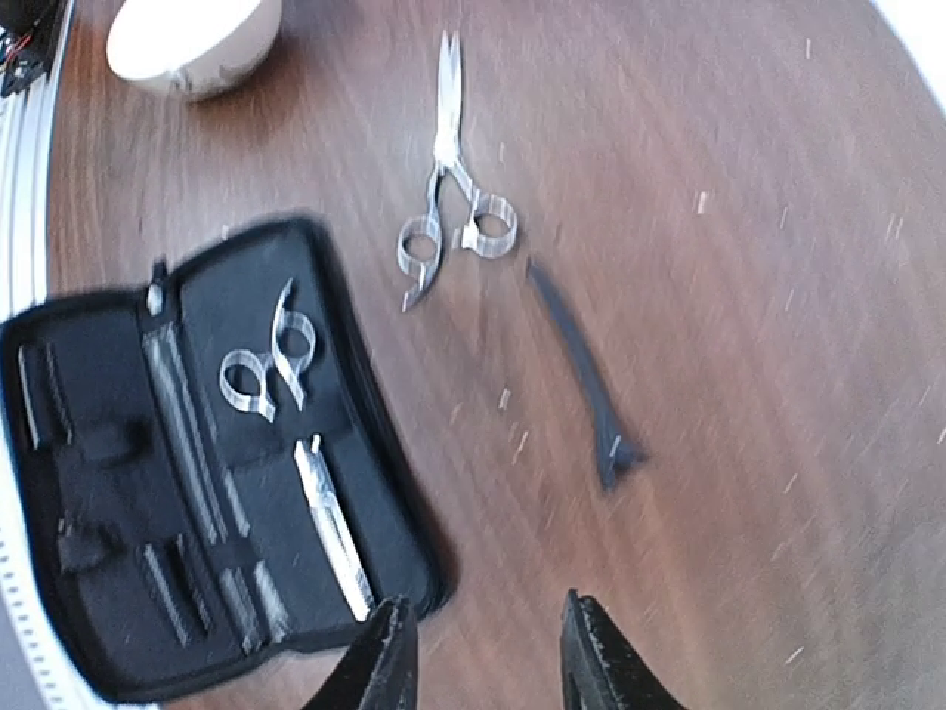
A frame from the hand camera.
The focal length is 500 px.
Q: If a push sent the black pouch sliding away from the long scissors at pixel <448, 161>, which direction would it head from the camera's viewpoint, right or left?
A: left
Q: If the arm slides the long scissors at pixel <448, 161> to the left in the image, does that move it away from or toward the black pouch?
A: toward
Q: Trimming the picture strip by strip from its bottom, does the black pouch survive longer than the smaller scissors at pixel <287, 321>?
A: no
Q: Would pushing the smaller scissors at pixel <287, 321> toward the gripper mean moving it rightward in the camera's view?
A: yes
